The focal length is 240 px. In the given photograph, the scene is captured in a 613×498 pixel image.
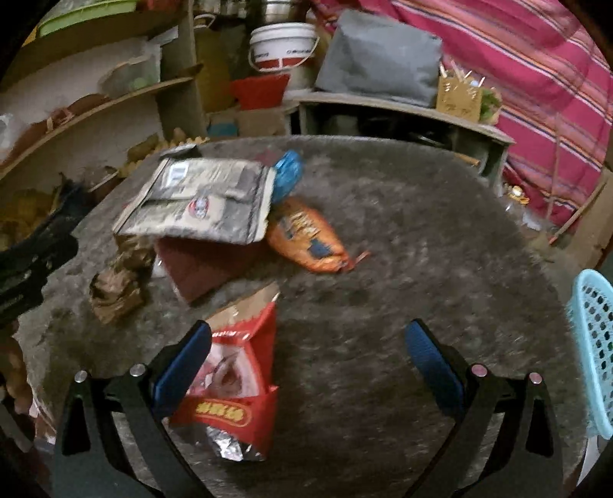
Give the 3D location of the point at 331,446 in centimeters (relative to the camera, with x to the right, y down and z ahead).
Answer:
(1.3, 10.3, 9.3)

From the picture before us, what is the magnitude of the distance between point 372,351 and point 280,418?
7.0 centimetres

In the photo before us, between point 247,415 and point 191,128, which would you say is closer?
point 247,415

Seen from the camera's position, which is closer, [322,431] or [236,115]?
[322,431]

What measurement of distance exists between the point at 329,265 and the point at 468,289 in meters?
0.121

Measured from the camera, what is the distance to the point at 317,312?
0.523ft

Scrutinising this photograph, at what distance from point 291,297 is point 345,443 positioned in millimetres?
107

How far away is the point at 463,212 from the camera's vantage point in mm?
242

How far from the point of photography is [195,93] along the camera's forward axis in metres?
0.638

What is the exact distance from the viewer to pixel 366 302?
0.535 feet

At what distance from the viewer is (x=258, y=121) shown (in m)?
0.680

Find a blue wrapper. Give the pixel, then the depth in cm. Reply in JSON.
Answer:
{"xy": [287, 172], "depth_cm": 19.7}

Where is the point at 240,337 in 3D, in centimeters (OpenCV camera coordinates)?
(-3.2, 4.0, 10.4)

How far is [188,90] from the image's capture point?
0.632m

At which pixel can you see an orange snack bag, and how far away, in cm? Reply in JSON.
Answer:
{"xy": [307, 239], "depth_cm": 19.7}

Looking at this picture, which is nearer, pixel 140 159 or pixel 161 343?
pixel 161 343

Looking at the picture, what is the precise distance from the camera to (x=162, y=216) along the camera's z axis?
0.146 meters

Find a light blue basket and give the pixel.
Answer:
[594, 353]

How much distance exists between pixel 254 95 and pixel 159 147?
433mm

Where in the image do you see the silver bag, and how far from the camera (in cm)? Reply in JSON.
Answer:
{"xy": [203, 199], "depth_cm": 15.7}

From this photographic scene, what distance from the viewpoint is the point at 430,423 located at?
0.312 feet

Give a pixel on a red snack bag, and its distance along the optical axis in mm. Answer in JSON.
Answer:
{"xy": [238, 375], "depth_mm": 96}
